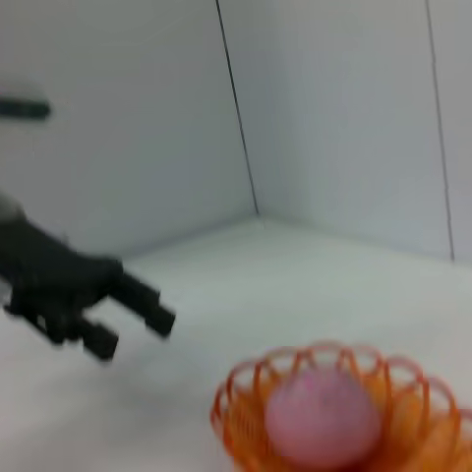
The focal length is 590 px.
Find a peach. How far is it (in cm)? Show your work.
Pixel: (323, 416)
Edges: (276, 450), (365, 390)
Span in pixels = √((365 − 276)² + (450 − 390)²) = 107 px
True span ≈ 6.2 cm
Distance = focal length × true span ÷ span in pixels = 590 × 6.2 ÷ 107 = 34.2 cm
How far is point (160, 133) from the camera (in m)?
0.892
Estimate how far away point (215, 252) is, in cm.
83.5
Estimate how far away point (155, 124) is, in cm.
88.8
